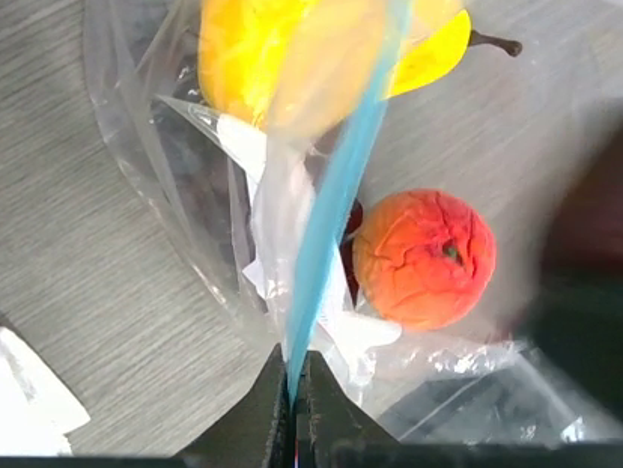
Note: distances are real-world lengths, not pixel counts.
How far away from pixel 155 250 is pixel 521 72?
241mm

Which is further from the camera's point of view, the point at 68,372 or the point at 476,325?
the point at 476,325

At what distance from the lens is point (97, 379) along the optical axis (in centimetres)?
28.4

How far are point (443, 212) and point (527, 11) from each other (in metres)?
0.167

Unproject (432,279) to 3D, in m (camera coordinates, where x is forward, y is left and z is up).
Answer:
(0.250, -0.051, -0.019)

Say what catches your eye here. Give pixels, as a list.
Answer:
- blue zip strip (333, 206)

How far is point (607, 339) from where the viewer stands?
10.1 cm

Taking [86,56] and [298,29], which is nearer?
[298,29]

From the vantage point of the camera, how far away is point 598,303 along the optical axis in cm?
10.2

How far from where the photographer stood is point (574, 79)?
1.266 ft

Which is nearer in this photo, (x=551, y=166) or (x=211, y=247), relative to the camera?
(x=211, y=247)

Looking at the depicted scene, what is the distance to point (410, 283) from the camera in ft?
0.818

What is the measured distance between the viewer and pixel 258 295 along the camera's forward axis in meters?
0.315

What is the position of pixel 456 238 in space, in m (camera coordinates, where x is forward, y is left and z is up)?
(0.257, -0.063, -0.002)

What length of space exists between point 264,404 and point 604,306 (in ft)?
0.201

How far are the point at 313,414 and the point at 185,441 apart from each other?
0.243 m

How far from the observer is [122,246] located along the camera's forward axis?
277 millimetres

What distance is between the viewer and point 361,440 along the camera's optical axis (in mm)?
84
